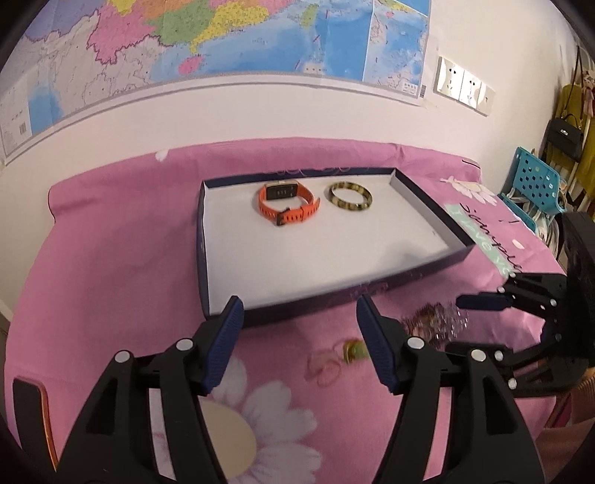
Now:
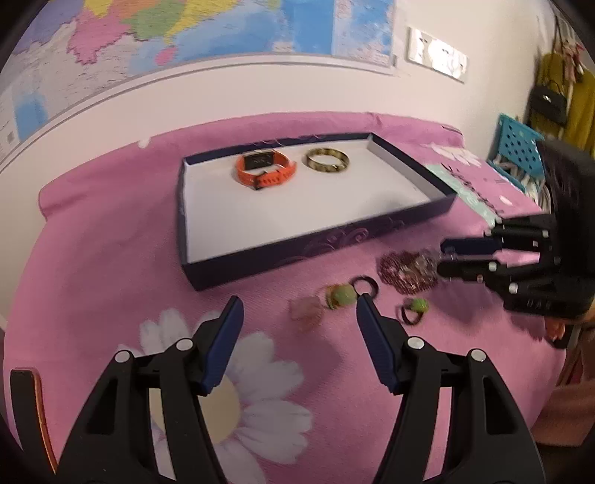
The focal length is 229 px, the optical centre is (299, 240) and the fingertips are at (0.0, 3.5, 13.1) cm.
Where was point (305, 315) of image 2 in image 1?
[322, 366]
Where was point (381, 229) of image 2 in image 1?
[401, 282]
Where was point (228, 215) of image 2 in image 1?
[249, 253]
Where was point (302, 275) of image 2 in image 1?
[321, 326]
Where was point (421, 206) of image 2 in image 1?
[441, 259]
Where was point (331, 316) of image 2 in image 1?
[347, 369]
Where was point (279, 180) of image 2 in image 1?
[302, 218]
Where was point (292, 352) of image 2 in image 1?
[307, 401]
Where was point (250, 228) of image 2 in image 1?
[272, 273]
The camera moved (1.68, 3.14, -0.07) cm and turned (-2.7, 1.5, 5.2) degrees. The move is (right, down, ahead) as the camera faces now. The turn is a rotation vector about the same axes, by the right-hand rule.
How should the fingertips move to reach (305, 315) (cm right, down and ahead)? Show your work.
In image 1: (322, 366)
Lens distortion: too large to triangulate
Estimated depth ≈ 15.4 cm
Right of the camera ≈ 0.4 cm
Down from the camera ≈ 5.2 cm
Offset = (right, down, depth) - fingertips = (0.4, 5.2, 15.4) - (0.0, 3.5, 13.1) = (0.4, 1.7, 2.3) cm
Between the fingers? no
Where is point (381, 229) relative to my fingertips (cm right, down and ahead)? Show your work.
In image 1: (401, 282)
Lens distortion: too large to triangulate
Estimated depth ≈ 20.2 cm
Right of the camera ≈ 7.6 cm
Down from the camera ≈ -1.1 cm
Offset = (right, down, depth) - fingertips = (7.6, -1.1, 20.2) - (0.0, 3.5, 13.1) = (7.6, -4.6, 7.1) cm
Between the fingers? no
